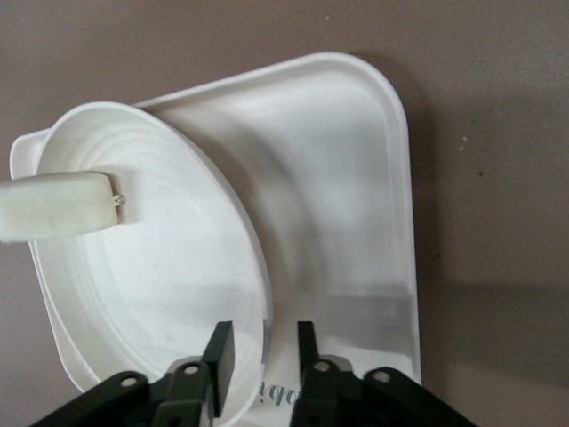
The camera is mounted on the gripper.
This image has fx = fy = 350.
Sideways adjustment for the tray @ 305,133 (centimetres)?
Roughly 1.9 cm right for the tray @ 305,133.
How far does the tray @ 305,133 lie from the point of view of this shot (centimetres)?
I'd estimate 15.6 cm.
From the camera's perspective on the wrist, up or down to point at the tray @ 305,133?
Up from the camera's view.
